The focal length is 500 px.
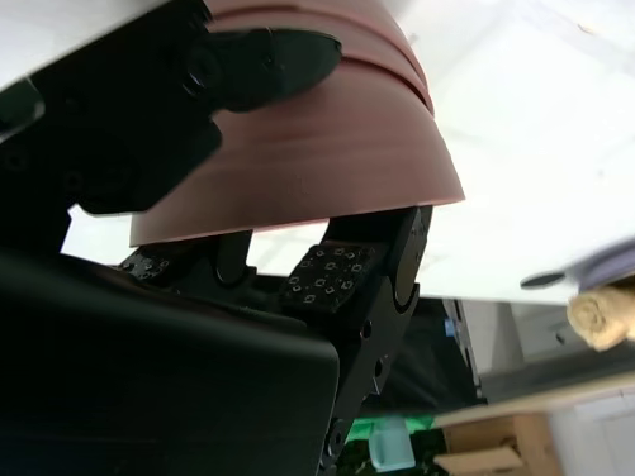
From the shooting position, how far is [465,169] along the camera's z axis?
36.9 cm

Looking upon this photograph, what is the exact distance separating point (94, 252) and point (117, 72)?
1.243 feet

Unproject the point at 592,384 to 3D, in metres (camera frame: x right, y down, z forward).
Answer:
(0.865, 0.462, 1.524)

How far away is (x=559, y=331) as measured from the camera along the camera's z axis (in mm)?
1709

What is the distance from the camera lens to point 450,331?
1006mm

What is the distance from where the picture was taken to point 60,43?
22.7 cm

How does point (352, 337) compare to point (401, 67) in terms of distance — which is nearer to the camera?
point (352, 337)

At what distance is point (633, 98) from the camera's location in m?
0.31

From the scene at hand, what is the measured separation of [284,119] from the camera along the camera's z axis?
0.372 ft

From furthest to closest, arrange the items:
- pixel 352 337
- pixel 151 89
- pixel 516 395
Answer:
pixel 516 395 → pixel 352 337 → pixel 151 89

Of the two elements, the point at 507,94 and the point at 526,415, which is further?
the point at 526,415

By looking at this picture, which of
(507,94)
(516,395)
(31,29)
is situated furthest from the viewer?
(516,395)

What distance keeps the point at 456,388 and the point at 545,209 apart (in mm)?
624

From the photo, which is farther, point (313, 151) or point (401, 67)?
point (401, 67)

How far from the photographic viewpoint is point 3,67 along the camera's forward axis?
0.24 m

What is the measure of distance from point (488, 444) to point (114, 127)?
204.8 cm

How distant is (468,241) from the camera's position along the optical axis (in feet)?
1.62

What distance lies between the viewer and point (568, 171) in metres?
0.39

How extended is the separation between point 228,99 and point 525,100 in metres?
0.26

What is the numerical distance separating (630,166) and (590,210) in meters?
0.07

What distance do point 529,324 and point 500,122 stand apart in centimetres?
166.3

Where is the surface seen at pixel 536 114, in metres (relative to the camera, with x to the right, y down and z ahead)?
(0.144, -0.081, 0.315)

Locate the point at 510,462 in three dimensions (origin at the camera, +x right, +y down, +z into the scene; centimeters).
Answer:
(69.2, 80.8, 176.9)
